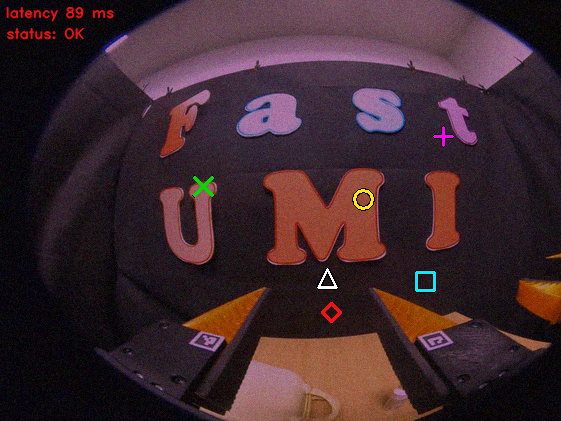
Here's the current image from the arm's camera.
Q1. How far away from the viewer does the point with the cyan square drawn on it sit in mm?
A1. ~358 mm

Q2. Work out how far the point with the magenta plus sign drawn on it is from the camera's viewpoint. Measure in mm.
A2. ~357 mm

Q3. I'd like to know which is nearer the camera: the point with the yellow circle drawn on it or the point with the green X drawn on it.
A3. The point with the yellow circle drawn on it

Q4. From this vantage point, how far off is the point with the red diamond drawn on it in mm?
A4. ~410 mm

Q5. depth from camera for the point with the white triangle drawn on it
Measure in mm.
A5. ~415 mm

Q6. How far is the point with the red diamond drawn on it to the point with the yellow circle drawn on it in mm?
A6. ~325 mm

